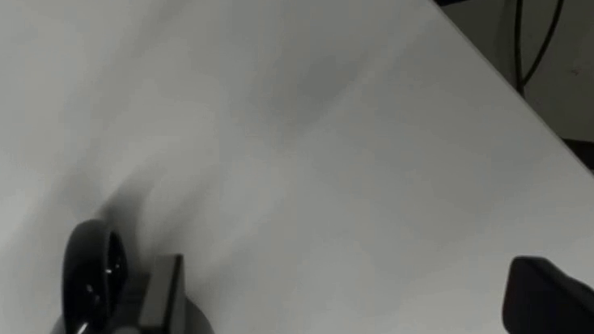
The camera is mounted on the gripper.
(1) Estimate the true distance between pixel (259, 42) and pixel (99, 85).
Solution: around 7.0cm
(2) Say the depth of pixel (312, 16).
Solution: around 25.8cm
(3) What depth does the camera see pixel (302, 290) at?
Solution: around 28.0cm
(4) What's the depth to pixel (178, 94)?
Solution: around 25.4cm
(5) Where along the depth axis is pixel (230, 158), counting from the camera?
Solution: around 26.3cm
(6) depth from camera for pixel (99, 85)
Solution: around 24.8cm
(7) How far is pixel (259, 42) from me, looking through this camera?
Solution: around 25.7cm
